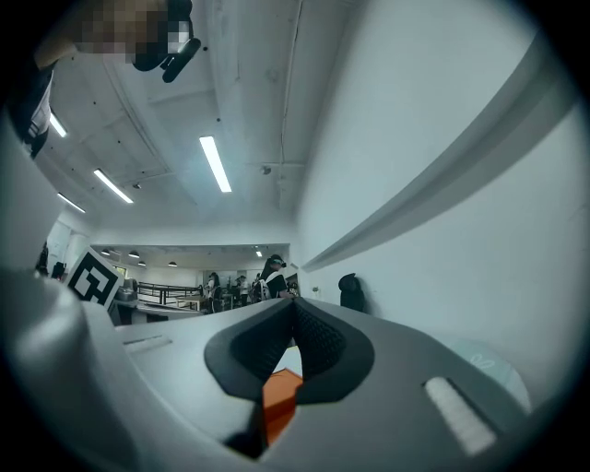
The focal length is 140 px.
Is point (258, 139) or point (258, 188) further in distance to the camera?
point (258, 188)

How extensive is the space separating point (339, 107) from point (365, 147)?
65.3cm

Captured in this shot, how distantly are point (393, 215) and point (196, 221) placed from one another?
4039mm

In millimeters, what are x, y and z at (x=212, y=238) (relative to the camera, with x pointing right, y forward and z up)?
(-2071, 3165, -130)

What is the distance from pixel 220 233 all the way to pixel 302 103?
316.9cm

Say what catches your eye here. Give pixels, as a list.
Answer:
- box (279, 398)

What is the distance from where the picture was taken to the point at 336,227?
130.8 centimetres

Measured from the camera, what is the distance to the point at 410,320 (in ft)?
2.009

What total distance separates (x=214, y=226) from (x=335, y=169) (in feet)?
10.515

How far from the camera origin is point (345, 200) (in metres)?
1.138

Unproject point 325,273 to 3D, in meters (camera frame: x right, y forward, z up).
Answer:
(0.449, 2.007, -0.601)

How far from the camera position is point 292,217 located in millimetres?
3714

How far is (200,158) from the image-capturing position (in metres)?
2.058

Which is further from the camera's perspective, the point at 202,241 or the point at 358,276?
the point at 202,241

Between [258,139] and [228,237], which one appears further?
[228,237]

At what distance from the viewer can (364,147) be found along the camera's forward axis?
2.670ft

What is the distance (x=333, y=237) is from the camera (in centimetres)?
139.9

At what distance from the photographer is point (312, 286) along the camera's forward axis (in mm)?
2655
